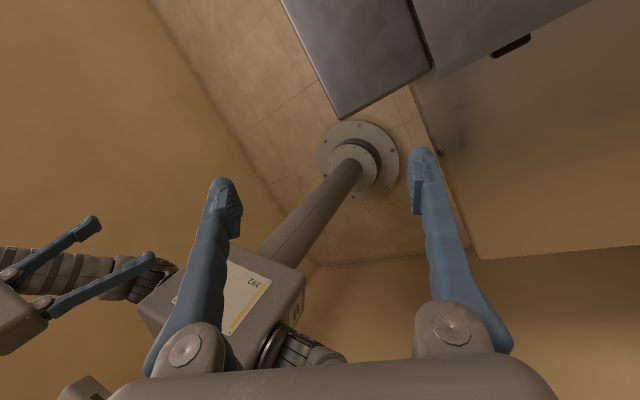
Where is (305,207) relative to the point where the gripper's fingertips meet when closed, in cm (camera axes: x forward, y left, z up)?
(78.4, 5.9, -4.5)

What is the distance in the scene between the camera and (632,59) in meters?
0.40

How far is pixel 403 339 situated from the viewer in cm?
120.6

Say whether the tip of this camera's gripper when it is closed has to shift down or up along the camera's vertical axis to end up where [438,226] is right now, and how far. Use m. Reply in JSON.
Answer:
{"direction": "down", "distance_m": 0.025}

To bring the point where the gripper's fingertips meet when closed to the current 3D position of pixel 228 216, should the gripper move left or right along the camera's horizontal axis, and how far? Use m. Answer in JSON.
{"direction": "left", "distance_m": 0.057}

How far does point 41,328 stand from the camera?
297mm

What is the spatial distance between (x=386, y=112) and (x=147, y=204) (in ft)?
4.67

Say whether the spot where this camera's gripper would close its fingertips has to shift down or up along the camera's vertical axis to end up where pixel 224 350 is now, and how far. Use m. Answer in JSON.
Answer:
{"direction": "down", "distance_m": 0.062}

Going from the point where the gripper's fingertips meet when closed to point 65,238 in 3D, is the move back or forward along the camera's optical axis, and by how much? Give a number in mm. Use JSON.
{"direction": "forward", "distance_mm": 200}

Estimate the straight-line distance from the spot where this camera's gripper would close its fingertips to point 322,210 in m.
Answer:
0.81

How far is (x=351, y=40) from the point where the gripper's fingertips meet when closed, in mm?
448

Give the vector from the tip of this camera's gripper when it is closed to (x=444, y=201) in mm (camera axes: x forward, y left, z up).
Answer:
(-62, -60, -15)

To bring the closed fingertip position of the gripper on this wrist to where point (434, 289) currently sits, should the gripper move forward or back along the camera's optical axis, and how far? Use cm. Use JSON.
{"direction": "back", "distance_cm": 8.7}

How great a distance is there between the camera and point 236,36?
149.2cm

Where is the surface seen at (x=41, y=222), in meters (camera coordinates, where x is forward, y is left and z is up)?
(0.990, 1.164, -0.094)

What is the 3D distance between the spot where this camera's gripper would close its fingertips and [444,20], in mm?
254

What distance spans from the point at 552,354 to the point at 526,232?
0.65 meters

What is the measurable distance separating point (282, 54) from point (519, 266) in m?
1.77

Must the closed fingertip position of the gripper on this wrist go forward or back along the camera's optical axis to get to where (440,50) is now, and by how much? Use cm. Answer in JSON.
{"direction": "forward", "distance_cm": 10.7}

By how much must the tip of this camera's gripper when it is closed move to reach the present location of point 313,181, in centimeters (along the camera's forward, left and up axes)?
(161.1, 4.9, 12.5)
